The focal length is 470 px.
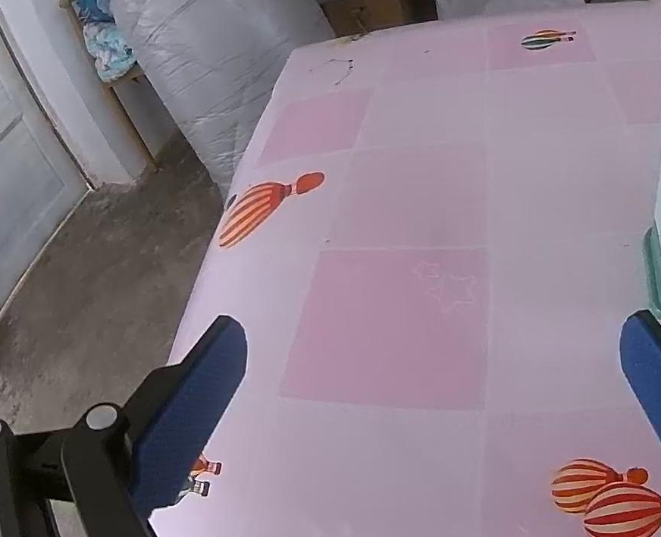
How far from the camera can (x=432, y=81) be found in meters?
0.389

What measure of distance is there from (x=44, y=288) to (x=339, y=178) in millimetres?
1456

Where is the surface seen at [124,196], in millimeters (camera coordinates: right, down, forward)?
(-739, -220, 1530)

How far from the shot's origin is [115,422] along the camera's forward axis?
77mm

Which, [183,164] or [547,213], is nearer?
[547,213]

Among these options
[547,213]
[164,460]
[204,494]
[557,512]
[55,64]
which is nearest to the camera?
[164,460]

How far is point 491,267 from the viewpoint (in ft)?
0.804

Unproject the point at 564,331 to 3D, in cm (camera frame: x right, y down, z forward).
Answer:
(11.1, 3.4, 20.5)

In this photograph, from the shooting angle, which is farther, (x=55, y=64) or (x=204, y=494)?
(x=55, y=64)

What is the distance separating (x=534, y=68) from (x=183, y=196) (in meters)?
1.205

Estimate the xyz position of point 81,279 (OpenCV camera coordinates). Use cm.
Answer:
(-79.2, 6.5, 132.6)

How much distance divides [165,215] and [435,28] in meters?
1.087

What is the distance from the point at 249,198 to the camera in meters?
0.371

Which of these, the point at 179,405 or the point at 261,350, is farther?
the point at 261,350

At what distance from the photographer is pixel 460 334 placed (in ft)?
0.749

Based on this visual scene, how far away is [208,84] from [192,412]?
98.7 cm

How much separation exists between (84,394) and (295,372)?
1.033 meters

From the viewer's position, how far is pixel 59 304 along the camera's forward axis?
4.253 ft

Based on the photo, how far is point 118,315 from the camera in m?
1.159

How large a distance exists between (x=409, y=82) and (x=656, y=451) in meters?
0.364

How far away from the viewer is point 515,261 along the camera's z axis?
0.241 m

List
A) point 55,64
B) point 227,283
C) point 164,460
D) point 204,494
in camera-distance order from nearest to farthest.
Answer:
1. point 164,460
2. point 204,494
3. point 227,283
4. point 55,64

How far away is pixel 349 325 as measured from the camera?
25.8 cm
